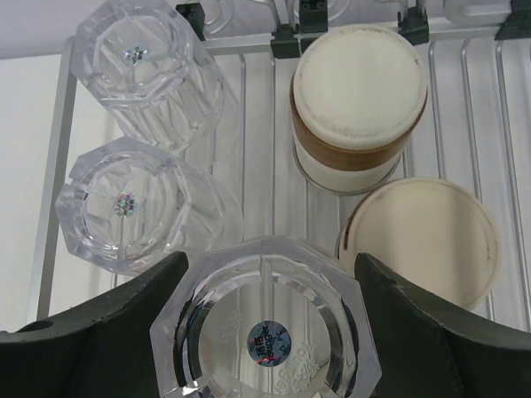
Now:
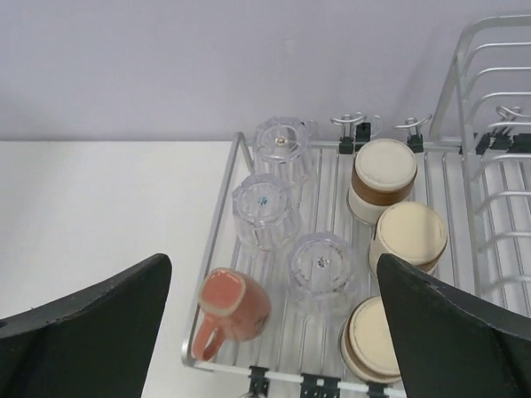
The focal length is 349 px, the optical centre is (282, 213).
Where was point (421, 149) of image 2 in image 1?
[425, 38]
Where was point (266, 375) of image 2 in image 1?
out of view
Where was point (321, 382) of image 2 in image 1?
out of view
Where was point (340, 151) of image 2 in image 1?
[276, 55]
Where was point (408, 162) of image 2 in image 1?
[407, 80]
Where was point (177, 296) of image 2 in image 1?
hidden
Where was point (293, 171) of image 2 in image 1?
[177, 118]
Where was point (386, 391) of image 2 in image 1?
out of view
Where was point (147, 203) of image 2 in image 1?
out of view
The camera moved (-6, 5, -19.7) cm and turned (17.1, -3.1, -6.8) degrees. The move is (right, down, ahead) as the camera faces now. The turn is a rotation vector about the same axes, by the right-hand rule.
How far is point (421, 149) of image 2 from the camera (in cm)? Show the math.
Match in image 1: (425, 38)
Lens distortion: small
Without the rotation = (425, 38) rotated by (-17.1, 3.1, 6.8) degrees = (446, 169)
Shift in x = 446 − 421 = 25 px
Pixels from centre = 446 − 282 = 164 px
Depth = (focal length × move right − pixels from centre × move ahead) ÷ shift = (349 × (-6) − 164 × (-19.7)) ÷ 25 = (-2094 − (-3230.8)) ÷ 25 = 1136.8 ÷ 25 = 45.5 cm
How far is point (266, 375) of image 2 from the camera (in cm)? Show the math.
Match in image 1: out of view, so can't triangulate
Depth by eye ≈ 34.1 cm
